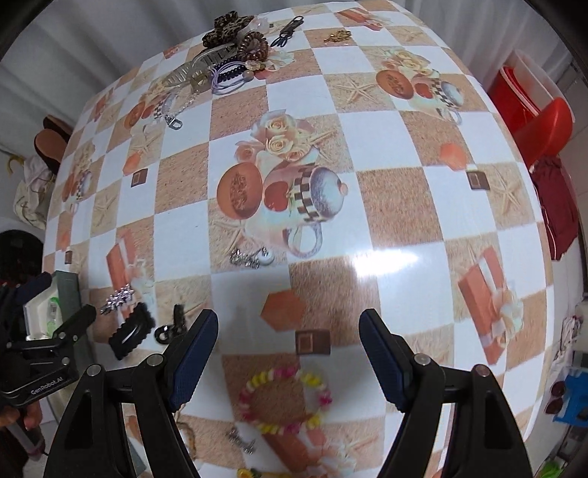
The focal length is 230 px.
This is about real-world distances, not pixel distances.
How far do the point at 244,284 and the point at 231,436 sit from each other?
0.144 m

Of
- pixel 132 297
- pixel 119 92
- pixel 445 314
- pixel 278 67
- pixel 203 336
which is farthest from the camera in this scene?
pixel 119 92

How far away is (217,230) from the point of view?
0.185 meters

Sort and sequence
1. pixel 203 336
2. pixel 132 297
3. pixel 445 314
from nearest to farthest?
pixel 203 336 → pixel 445 314 → pixel 132 297

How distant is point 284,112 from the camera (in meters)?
0.202

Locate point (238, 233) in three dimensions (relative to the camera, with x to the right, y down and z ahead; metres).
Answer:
(-0.044, -0.004, 0.181)

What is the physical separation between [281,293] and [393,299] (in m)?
0.082

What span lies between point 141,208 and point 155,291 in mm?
90

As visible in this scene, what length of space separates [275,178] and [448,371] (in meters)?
0.175

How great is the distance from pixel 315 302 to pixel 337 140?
0.442ft

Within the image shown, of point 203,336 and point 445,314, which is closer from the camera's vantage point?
point 203,336

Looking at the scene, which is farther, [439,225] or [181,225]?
[181,225]

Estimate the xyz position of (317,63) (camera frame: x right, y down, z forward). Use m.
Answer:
(0.029, -0.205, 0.213)

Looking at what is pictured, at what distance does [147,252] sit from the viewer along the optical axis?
192 millimetres

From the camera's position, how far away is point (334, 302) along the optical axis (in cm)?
16.0

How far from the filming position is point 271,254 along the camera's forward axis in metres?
0.174

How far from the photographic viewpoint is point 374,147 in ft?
0.592

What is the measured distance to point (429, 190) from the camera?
0.545ft

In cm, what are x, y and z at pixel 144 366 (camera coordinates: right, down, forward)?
(-5.4, 4.5, 6.1)

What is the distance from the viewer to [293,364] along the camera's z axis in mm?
154

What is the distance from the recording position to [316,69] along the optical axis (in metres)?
0.211

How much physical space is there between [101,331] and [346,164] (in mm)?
313
